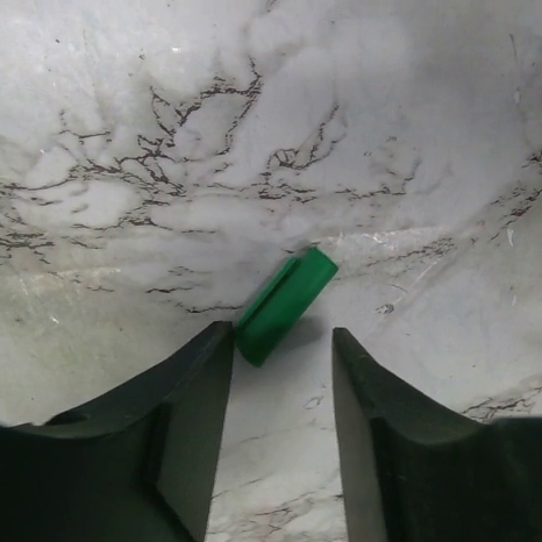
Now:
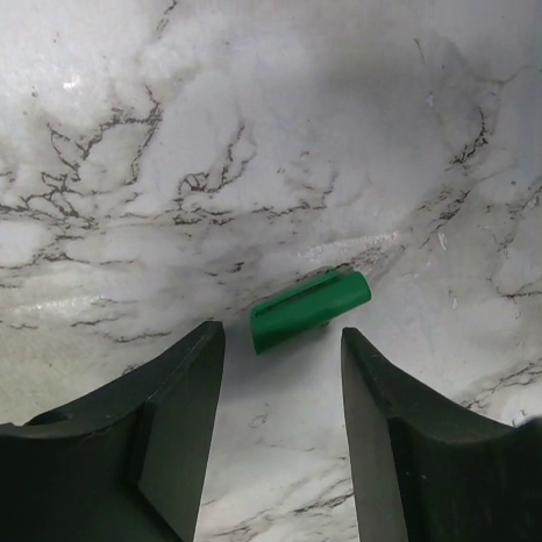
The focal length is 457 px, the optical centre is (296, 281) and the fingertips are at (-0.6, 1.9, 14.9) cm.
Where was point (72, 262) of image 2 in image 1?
[156, 227]
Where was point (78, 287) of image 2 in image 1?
[158, 254]
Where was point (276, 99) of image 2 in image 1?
[371, 82]
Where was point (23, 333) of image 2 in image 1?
[99, 295]
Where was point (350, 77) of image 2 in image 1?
[444, 67]
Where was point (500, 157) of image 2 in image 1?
out of view
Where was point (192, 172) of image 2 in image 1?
[283, 148]
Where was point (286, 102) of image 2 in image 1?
[381, 87]
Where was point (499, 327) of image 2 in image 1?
out of view
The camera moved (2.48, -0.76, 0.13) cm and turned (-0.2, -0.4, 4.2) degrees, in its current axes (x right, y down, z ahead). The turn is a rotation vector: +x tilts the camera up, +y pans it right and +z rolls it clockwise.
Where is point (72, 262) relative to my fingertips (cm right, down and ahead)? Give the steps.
Match in image 1: (156, 227)
Lens distortion: small
Without the rotation = (156, 227) rotated by (0.2, 0.4, -4.2) degrees = (156, 236)
Disparity in x = 156 − 72 = 84 px
Pixels from centre = 156 − 296 = -140 px
Depth = (focal length × move right − pixels from centre × move ahead) / disparity = (457 × 2.48 − (-140) × 0.13) / 84 = (1133.36 − (-18.2)) / 84 = 1151.56 / 84 = 13.7 cm
Right of the camera = (x − centre x) × depth / focal length = (72 − 296) × 13.7 / 457 = -6.7 cm
Down from the camera = (y − centre y) × depth / focal length = (262 − 281) × 13.7 / 457 = -0.6 cm
Offset = (right, down, depth) − fingertips = (-6.7, -0.6, 13.7) − (-0.6, 1.9, 14.9) = (-6.1, -2.5, -1.2) cm
Between the fingers? no
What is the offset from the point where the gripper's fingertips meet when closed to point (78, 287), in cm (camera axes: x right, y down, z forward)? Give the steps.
Match in image 1: (158, 254)
Lens distortion: small
Without the rotation = (158, 254) rotated by (0.2, 0.4, -4.2) degrees = (160, 263)
Disparity in x = 160 − 78 = 82 px
Pixels from centre = 160 − 296 = -136 px
Depth = (focal length × move right − pixels from centre × move ahead) / disparity = (457 × 2.48 − (-136) × 0.13) / 82 = (1133.36 − (-17.68)) / 82 = 1151.04 / 82 = 14.0 cm
Right of the camera = (x − centre x) × depth / focal length = (78 − 296) × 14.0 / 457 = -6.7 cm
Down from the camera = (y − centre y) × depth / focal length = (287 − 281) × 14.0 / 457 = 0.2 cm
Offset = (right, down, depth) − fingertips = (-6.7, 0.2, 14.0) − (-0.6, 1.9, 14.9) = (-6.1, -1.7, -0.9) cm
Between the fingers? no
